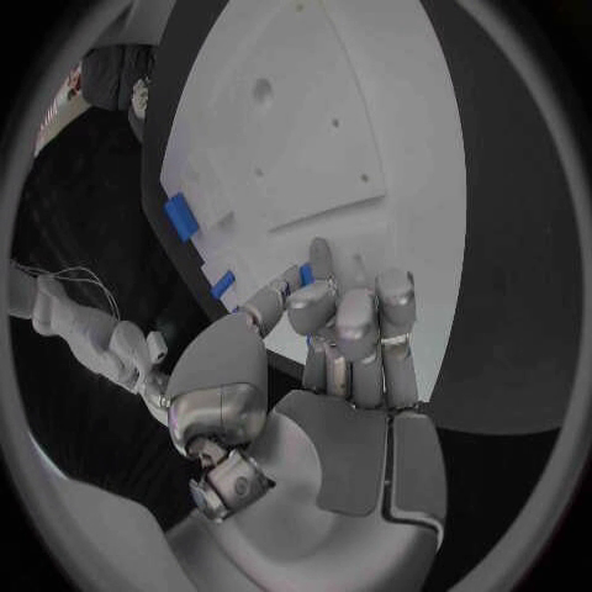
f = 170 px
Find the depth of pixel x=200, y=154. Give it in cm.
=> From the lens, pixel x=200, y=154 is about 13.7 centimetres away.
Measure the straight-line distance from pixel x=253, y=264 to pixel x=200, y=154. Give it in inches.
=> Pixel x=253, y=264 and pixel x=200, y=154 sit about 5.0 inches from each other.
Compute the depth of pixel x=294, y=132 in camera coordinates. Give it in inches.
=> The range from the camera to pixel x=294, y=132 is 3.6 inches.
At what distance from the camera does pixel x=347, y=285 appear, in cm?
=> Measured from the camera, pixel x=347, y=285 is 14.2 centimetres away.
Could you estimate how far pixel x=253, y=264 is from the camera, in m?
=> In this image, the depth of pixel x=253, y=264 is roughly 0.216 metres.
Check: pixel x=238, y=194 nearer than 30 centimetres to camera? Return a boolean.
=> True
